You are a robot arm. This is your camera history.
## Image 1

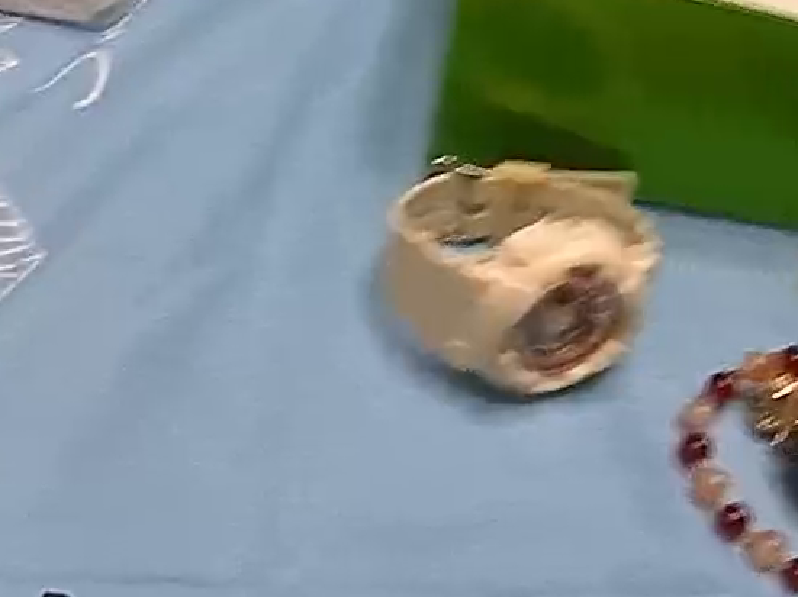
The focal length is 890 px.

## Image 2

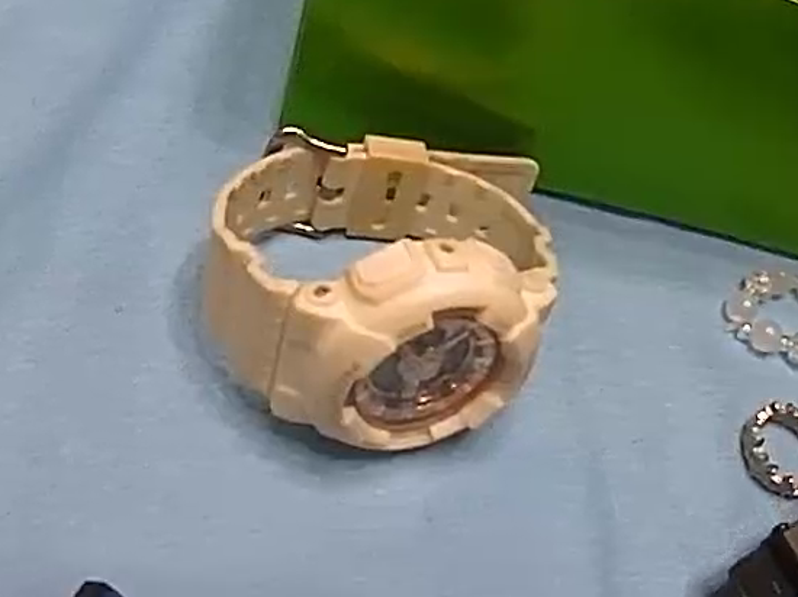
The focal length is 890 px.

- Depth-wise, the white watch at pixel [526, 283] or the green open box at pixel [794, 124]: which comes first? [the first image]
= white watch
